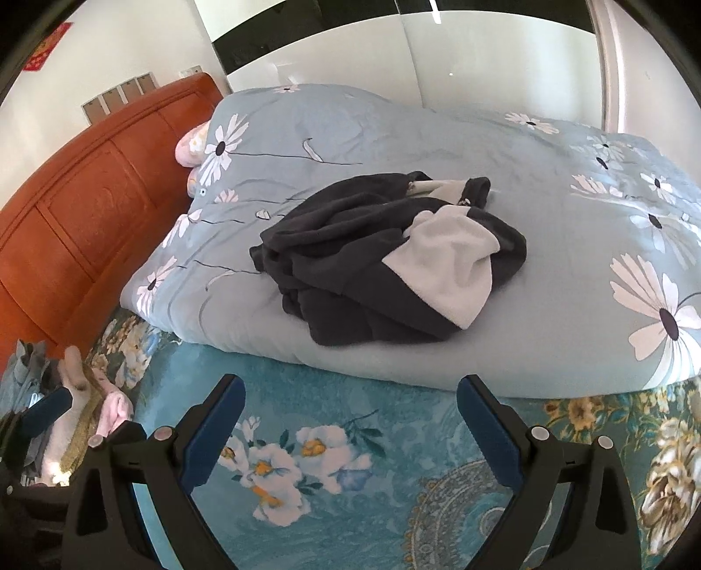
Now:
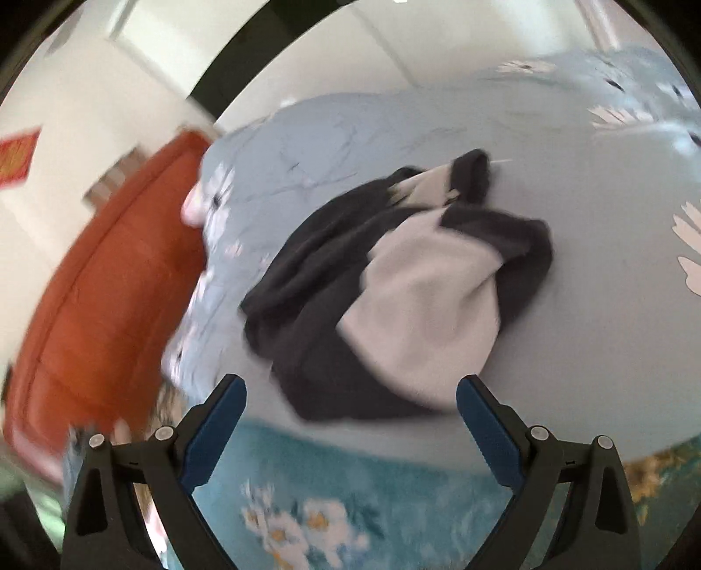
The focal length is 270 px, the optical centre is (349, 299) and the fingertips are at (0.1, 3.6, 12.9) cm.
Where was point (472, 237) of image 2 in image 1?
[486, 228]
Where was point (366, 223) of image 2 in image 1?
[398, 201]
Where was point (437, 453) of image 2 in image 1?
[436, 374]
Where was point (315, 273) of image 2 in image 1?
[356, 224]
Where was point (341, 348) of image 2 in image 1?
[389, 276]
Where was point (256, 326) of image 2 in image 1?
[285, 256]
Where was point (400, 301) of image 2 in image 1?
[441, 252]
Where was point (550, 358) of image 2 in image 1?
[520, 317]
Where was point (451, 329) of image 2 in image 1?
[466, 280]
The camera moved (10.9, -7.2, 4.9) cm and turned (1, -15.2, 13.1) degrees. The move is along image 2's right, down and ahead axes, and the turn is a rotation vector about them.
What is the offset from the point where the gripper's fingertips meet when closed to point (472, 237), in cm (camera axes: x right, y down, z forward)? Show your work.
Same point in image 1: (486, 228)
Lens distortion: too large to triangulate
Estimated depth ≈ 16.8 cm
Right of the camera ≈ 8.5 cm
Down from the camera ≈ -4.3 cm
Offset = (right, down, depth) - fingertips = (8.5, -4.3, 16.8) - (0.1, 3.6, 12.9) = (8.4, -7.9, 3.9) cm
If I closed now, would that point be between the fingertips? no
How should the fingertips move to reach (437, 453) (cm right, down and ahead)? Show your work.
Same point in image 1: (436, 374)
Lens distortion: significant, but it mostly cancels in the depth
With the camera's turn undone = (436, 374) rotated by (-1, 15.2, -13.1) degrees = (544, 356)
Parallax in x = 544 - 437 = 107 px
Pixels from centre = 544 - 349 = 195 px
Depth = (focal length × move right - pixels from centre × move ahead) / parallax = (270 × 10.9 - 195 × 4.9) / 107 = (2943 - 955.5) / 107 = 1987.5 / 107 = 18.6 cm
Right of the camera ≈ 7.2 cm
Down from the camera ≈ 12.7 cm
Offset = (right, down, depth) - fingertips = (7.2, 12.7, 18.6) - (0.1, 3.6, 12.9) = (7.1, 9.1, 5.7) cm
If I closed now, would that point be between the fingertips? no
